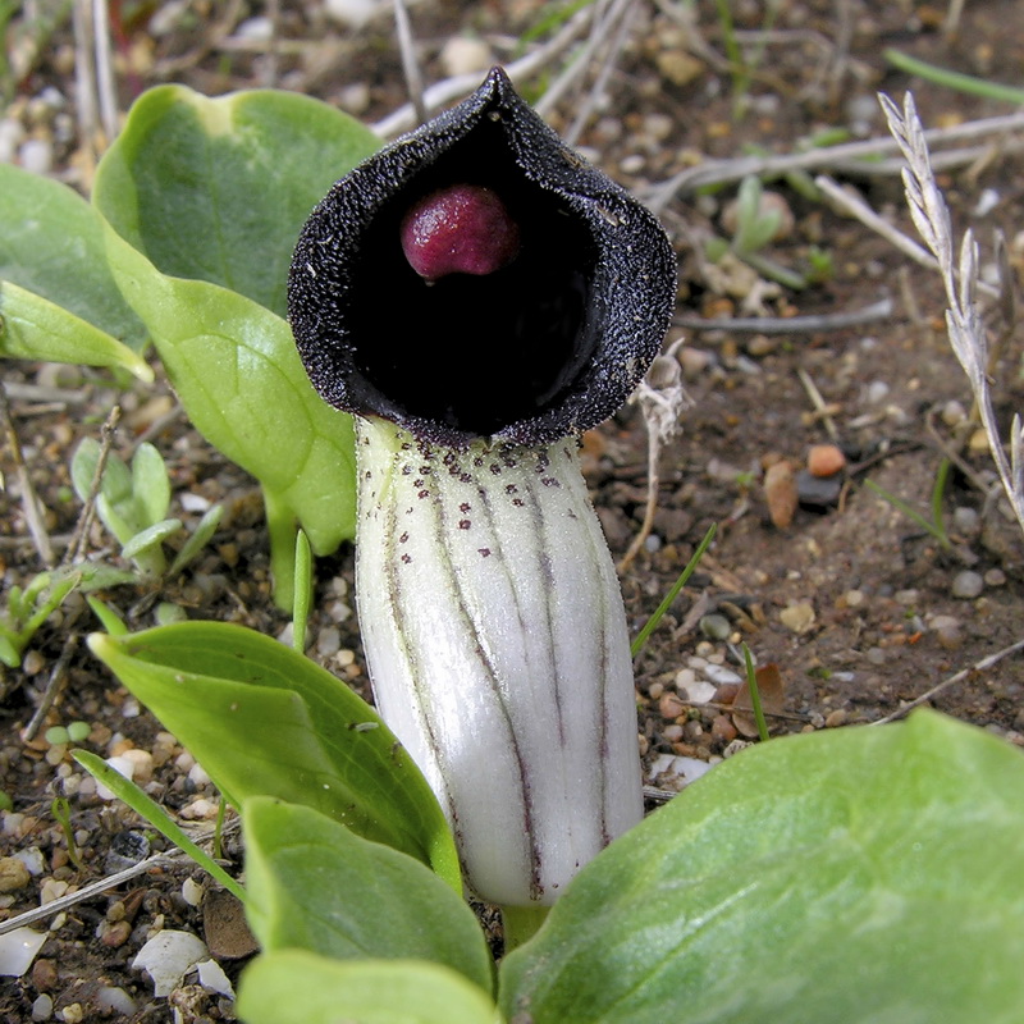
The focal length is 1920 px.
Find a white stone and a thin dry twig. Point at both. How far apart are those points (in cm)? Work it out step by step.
White stone: pixel (170, 959), depth ~ 10.0 cm
Thin dry twig: pixel (659, 430), depth ~ 11.6 cm
Difference in the image plane ~ 3.9 cm
Depth difference = 11.6 - 10.0 = 1.6 cm
Total distance = sqrt(difference in the image plane**2 + depth difference**2) = sqrt(3.9**2 + 1.6**2) = 4.2 cm
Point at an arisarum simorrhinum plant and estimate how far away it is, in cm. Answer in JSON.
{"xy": [487, 466], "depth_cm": 10.1}
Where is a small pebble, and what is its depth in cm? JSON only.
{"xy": [781, 494], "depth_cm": 12.8}
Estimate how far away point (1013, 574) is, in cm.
12.1
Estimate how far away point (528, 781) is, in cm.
9.5
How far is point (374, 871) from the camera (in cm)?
8.5
